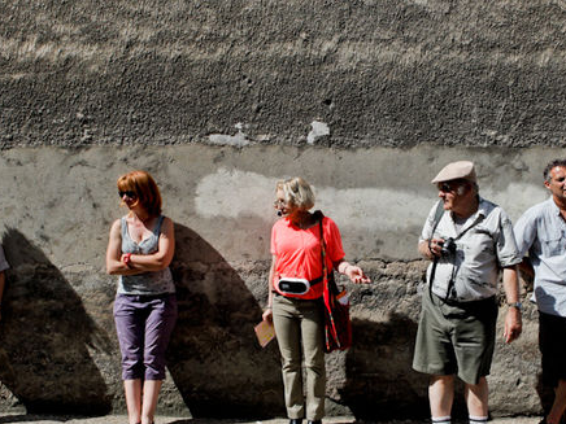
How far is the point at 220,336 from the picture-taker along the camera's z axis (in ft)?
15.6

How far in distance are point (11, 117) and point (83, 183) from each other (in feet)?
2.06

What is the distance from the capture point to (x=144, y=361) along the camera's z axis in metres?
4.48

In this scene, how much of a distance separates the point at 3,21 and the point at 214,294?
7.18 feet

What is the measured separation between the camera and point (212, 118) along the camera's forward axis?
466 centimetres

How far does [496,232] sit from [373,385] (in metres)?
1.40

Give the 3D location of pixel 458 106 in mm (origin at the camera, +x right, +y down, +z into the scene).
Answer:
(1090, -651, 4521)

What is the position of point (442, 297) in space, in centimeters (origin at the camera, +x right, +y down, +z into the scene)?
(85, 46, 392)

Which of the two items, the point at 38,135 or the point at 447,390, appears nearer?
the point at 447,390

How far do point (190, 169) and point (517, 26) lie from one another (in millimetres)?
2217

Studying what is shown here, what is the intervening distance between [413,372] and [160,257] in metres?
1.72

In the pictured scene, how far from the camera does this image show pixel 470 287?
3.82 meters

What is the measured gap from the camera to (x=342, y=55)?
15.0 feet

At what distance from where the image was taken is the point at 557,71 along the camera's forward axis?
14.6 ft

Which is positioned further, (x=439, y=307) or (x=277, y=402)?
(x=277, y=402)

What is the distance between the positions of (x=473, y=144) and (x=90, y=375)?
2.84 m

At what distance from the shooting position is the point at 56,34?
4.73 meters

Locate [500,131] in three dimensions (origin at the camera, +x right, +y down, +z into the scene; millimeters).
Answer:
(1346, -498, 4507)

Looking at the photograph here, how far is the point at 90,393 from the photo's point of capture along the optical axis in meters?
4.89

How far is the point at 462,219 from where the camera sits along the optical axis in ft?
12.9
